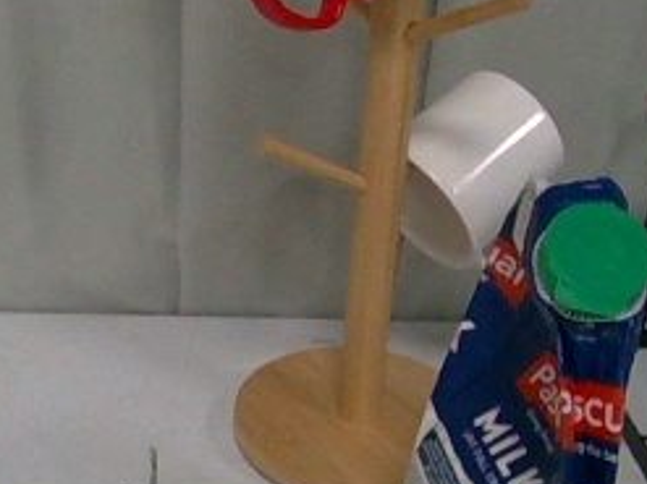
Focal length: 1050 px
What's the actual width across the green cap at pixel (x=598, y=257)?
approximately 30 mm

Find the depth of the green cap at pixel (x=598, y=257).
approximately 281 mm

